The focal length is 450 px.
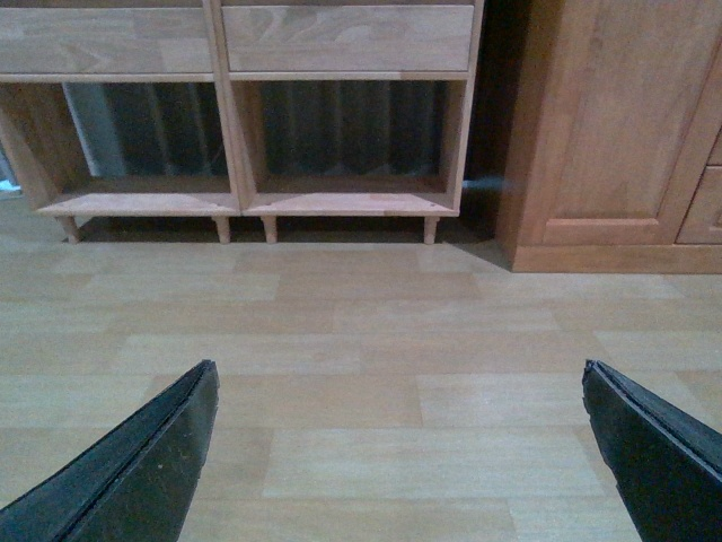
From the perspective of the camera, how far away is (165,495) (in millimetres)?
79

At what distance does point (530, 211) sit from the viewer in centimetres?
111.5

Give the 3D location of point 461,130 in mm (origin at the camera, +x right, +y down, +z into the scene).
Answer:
(264, -383, 1173)

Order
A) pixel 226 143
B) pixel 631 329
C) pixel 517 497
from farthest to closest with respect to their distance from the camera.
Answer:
pixel 226 143, pixel 631 329, pixel 517 497

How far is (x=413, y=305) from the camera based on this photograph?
1.040 meters

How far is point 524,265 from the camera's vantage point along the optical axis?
1.176m

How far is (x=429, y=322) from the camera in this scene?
0.988 metres

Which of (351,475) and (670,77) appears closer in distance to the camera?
(351,475)

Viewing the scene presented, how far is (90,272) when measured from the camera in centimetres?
114.1

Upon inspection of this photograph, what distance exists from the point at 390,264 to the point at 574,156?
0.514 meters

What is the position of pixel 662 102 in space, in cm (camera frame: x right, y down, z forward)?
(67.2, -38.9, 99.1)

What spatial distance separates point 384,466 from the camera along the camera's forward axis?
0.684m

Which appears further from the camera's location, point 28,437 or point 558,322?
point 558,322

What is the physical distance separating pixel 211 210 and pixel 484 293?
793mm

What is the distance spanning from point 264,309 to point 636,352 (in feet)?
2.592

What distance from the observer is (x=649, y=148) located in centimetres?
104.3

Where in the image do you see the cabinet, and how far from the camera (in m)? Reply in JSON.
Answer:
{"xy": [609, 136], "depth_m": 1.031}

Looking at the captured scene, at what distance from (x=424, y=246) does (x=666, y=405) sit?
1.202 metres
